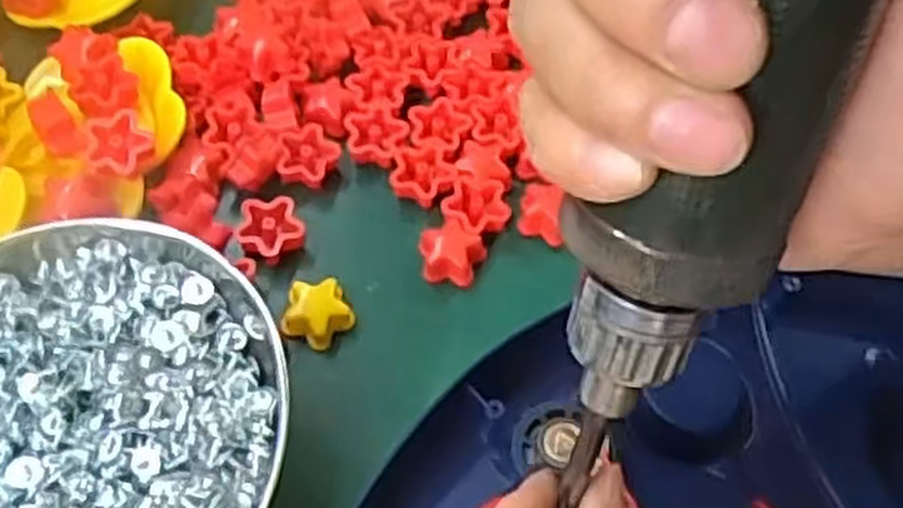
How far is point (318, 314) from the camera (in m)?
0.34
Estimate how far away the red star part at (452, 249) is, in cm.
36.1
